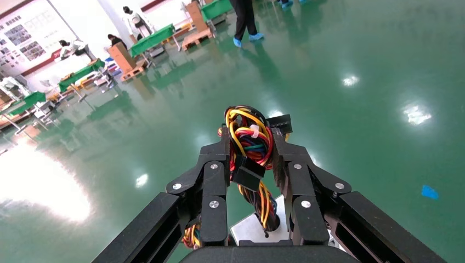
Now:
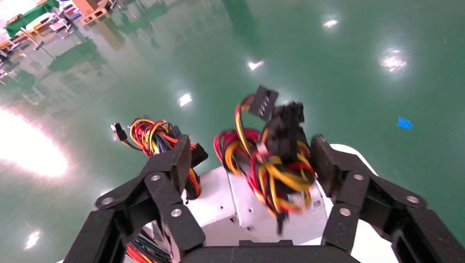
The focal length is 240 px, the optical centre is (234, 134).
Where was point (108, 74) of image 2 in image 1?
[139, 125]
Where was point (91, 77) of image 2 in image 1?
[124, 128]
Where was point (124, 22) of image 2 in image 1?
[157, 78]
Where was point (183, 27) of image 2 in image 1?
[209, 84]
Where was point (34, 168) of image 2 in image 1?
[64, 215]
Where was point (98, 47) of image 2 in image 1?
[133, 99]
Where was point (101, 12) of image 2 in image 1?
[138, 71]
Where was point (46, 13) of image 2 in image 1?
[93, 72]
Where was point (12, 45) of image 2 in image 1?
[61, 97]
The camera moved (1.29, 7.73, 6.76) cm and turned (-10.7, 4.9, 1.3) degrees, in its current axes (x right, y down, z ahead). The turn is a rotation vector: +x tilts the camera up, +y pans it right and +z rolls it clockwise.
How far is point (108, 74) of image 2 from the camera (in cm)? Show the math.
Same point in image 1: (139, 125)
Lens distortion: small
Without the rotation = (139, 125) rotated by (10.7, -4.9, -1.3) degrees = (111, 81)
Disparity in y = 81 − 74 = 7 px, too small to triangulate
Depth ≈ 282.9 cm
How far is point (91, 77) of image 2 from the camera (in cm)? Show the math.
Same point in image 1: (124, 128)
Lens distortion: small
Without the rotation = (124, 128) rotated by (10.7, -4.9, -1.3) degrees = (95, 84)
Disparity in y = 84 − 77 = 7 px, too small to triangulate
Depth ≈ 294.6 cm
